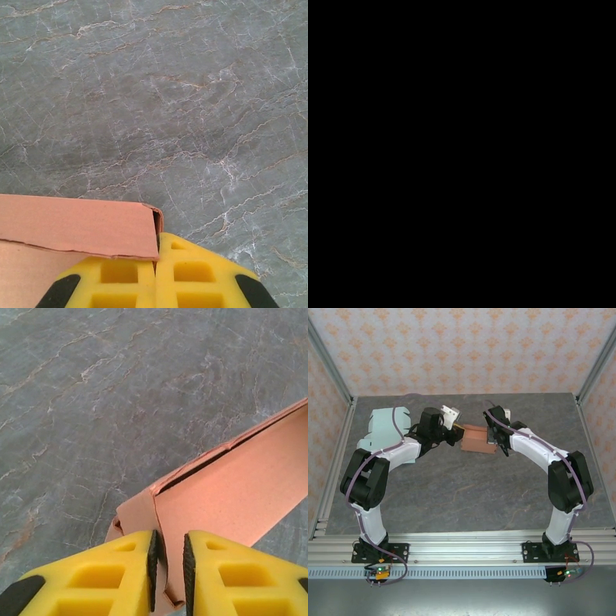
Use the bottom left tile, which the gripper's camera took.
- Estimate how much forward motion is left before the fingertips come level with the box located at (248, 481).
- Something like 4.8 cm.
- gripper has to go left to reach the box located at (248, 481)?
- no
